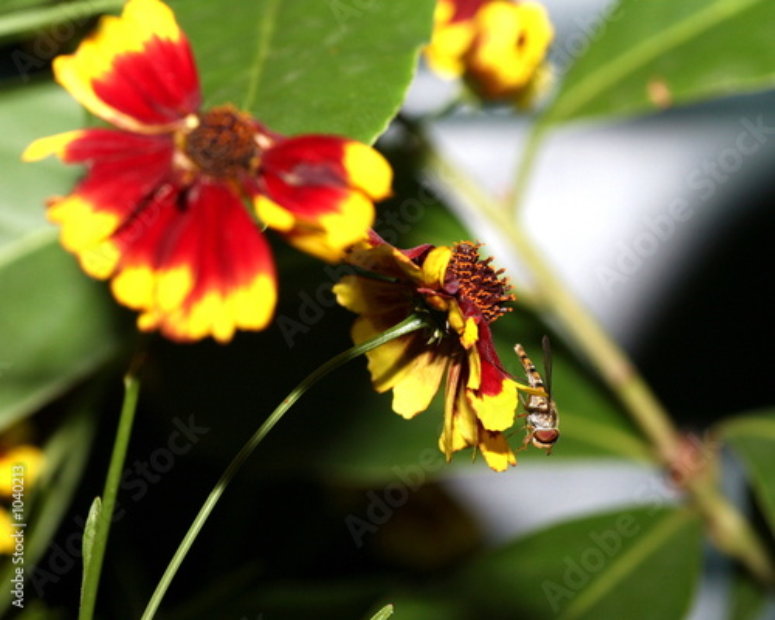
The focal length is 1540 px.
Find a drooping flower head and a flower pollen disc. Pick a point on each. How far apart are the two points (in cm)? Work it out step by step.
Drooping flower head: pixel (442, 351), depth ≈ 12.9 cm
Flower pollen disc: pixel (479, 281), depth ≈ 13.4 cm
Offset in the image plane ≈ 0.7 cm
Depth offset = 13.4 - 12.9 = 0.5 cm
Distance = √(offset in the image plane² + depth offset²) = √(0.7² + 0.5²) = 0.9 cm
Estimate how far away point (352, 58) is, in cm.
15.2
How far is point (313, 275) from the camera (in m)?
0.201
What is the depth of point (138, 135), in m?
0.139
